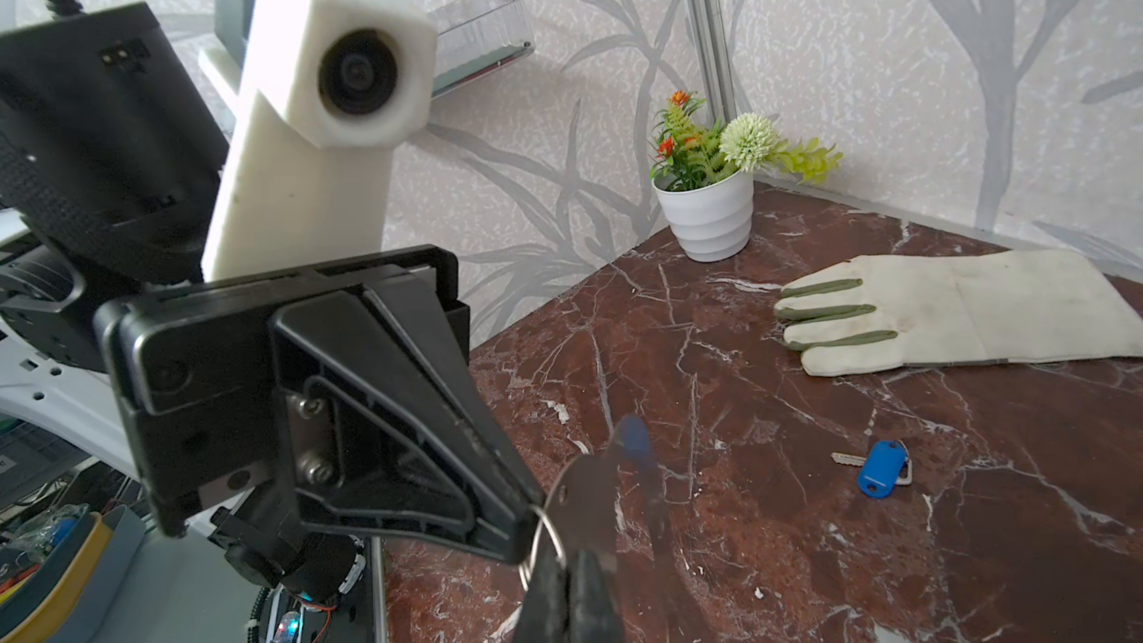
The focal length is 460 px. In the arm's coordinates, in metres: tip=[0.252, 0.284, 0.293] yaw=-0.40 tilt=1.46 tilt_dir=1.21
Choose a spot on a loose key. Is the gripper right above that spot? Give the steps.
Loose key: at (879, 467)
Going straight down, the gripper lands: below the picture
Error right in the picture: about 0.160 m
Error up in the picture: about 0.186 m
Picture right, in the arm's axes = (cos(yaw), sin(yaw)) = (cos(-0.40), sin(-0.40)) = (0.921, -0.389)
Picture up, in the arm's axes = (-sin(yaw), cos(yaw)) = (0.389, 0.921)
Move = error right * picture right + error up * picture up = 0.160 * (0.921, -0.389) + 0.186 * (0.389, 0.921) = (0.220, 0.109) m
Target = tip + move = (0.252, 0.284) + (0.220, 0.109) = (0.472, 0.393) m
Distance to move = sqrt(0.220^2 + 0.109^2) = 0.246 m
Lined up (within 0.02 m)? 0.246 >= 0.02, so no
